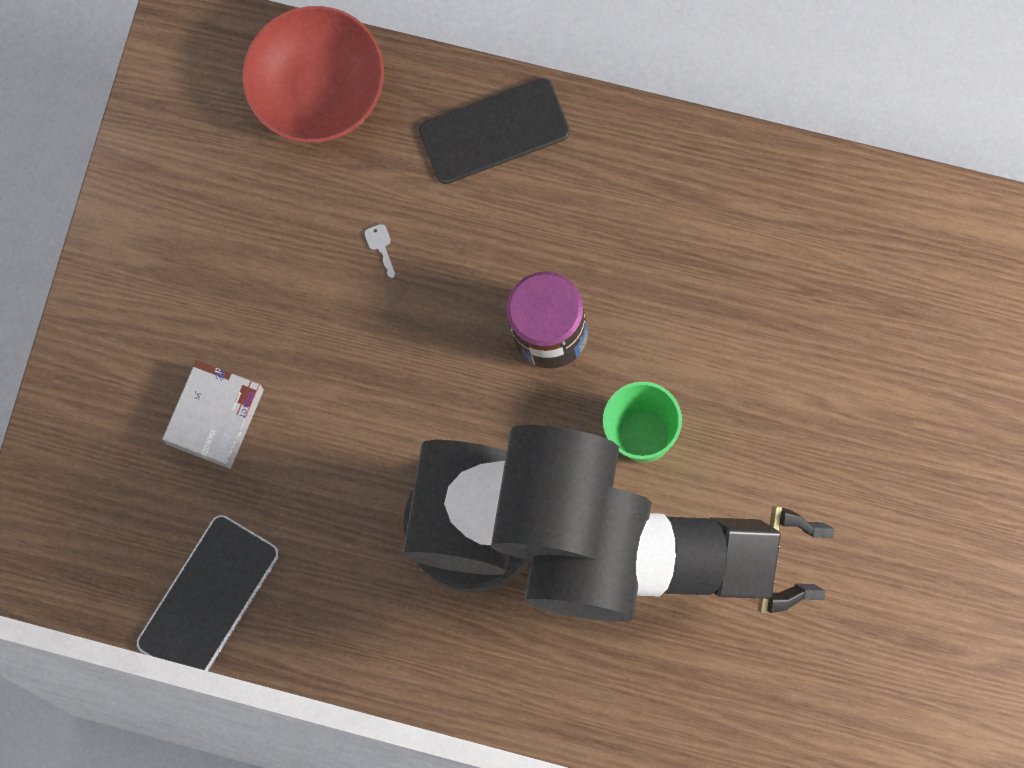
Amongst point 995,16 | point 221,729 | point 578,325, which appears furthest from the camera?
point 995,16

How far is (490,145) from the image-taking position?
3.281 metres

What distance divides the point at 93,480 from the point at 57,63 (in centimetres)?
99.2

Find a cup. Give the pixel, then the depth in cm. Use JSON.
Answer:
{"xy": [642, 421], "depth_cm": 321.5}

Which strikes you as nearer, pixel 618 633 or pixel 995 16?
pixel 618 633

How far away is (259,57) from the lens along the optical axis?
329.8cm

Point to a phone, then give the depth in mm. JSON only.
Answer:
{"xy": [209, 595], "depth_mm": 3204}

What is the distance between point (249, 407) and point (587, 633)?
0.403 meters

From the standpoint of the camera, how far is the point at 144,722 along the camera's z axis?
11.963 ft

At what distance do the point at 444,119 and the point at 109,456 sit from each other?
0.479m

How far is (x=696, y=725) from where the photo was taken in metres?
3.152

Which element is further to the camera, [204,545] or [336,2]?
[336,2]

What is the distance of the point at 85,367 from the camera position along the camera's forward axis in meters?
3.270

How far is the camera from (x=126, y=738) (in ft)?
12.802

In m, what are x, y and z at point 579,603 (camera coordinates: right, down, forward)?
(0.061, 0.197, 2.913)

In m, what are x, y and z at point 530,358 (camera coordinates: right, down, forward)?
(0.018, -0.025, 3.211)

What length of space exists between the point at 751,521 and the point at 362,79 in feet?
2.091

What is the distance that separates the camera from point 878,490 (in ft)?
10.460

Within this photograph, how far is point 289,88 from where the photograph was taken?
3.313m
